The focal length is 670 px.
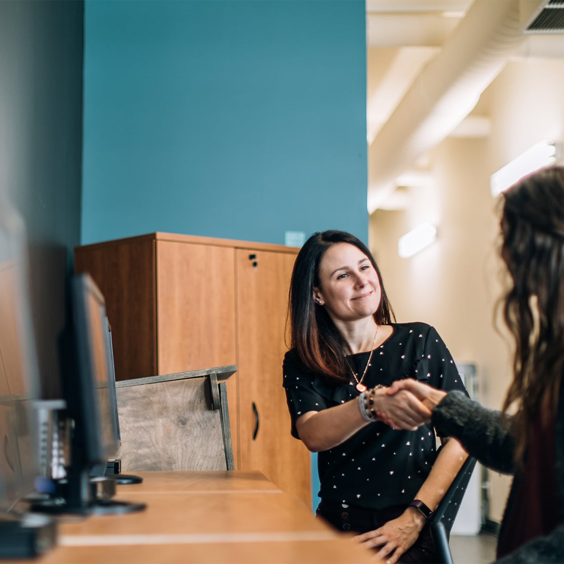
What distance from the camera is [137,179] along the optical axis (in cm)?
368

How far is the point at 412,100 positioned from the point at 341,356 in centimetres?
332

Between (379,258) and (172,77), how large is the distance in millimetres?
6430

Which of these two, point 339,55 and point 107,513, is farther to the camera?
point 339,55

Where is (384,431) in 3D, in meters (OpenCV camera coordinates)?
(0.30, 0.43, 1.92)

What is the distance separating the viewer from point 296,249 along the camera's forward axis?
349 cm

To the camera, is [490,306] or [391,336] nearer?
[391,336]

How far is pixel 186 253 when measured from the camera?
10.3 ft

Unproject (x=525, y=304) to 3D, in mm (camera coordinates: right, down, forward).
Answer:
(404, 38, 1105)

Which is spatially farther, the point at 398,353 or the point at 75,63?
the point at 75,63

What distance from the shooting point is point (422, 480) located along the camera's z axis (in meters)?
1.90

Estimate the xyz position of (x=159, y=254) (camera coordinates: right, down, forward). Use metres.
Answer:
(-0.56, -0.13, 3.06)

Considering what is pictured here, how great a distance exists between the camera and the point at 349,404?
5.80 ft

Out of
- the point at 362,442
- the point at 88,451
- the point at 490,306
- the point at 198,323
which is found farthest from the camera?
the point at 490,306

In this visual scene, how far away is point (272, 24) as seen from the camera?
3910 mm

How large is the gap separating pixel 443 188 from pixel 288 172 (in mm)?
3848

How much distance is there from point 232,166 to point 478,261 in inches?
134

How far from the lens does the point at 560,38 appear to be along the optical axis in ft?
13.9

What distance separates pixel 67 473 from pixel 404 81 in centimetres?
564

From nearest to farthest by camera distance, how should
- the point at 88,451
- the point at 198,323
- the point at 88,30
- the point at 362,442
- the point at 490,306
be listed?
the point at 88,451, the point at 362,442, the point at 198,323, the point at 88,30, the point at 490,306

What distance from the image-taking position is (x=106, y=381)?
4.92 ft

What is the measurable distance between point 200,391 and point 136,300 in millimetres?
839

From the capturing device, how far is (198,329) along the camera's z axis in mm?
3133
